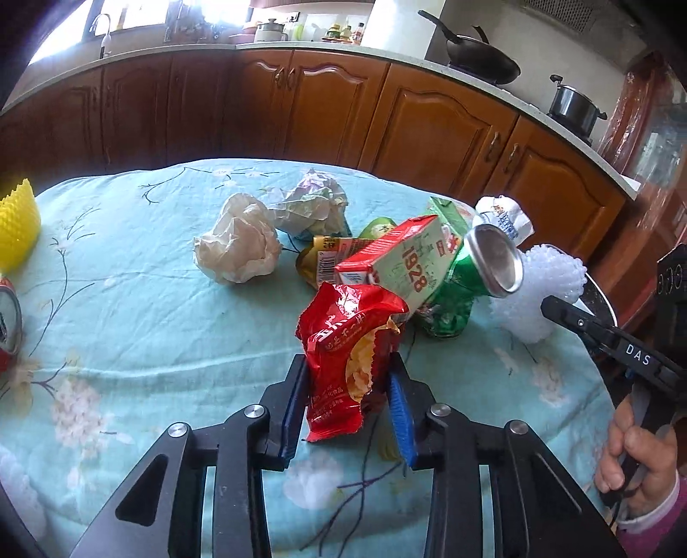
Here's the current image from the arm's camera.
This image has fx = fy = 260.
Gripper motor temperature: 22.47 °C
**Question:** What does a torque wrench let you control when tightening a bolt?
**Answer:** How much turning force is applied

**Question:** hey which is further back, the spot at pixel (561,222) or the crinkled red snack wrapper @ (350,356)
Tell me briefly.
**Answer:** It's the spot at pixel (561,222).

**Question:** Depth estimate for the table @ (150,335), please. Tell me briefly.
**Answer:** Somewhere near 13.6 cm.

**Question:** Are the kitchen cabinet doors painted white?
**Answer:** No, they're brown.

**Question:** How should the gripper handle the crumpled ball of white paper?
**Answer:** Close the jaws gently around its middle, since it is light and squashes easily.

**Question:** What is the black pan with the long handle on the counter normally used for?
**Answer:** Cooking or frying food

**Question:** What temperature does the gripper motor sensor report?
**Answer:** The gripper motor is at 22.47 °C.

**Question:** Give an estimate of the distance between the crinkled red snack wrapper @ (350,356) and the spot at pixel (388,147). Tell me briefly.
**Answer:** Estimated: 91.6 cm.

